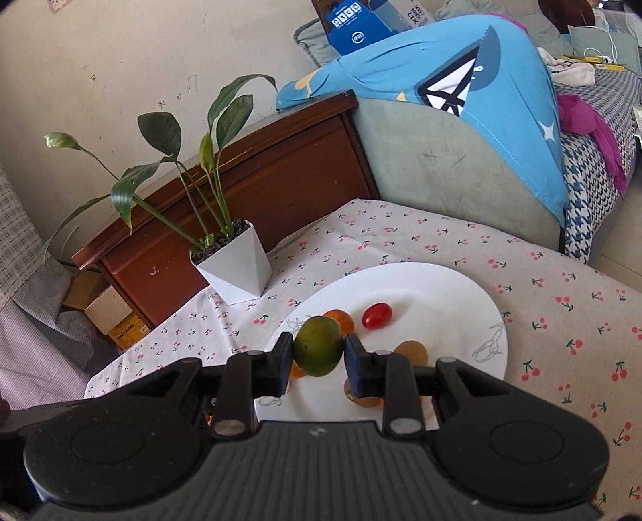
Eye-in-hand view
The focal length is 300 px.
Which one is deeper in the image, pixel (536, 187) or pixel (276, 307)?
pixel (276, 307)
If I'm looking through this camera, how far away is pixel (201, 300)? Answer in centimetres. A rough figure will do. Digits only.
44
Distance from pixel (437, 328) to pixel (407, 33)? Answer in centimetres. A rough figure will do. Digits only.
33
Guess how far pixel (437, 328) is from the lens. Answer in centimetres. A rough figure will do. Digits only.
22
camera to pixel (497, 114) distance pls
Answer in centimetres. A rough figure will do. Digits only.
23
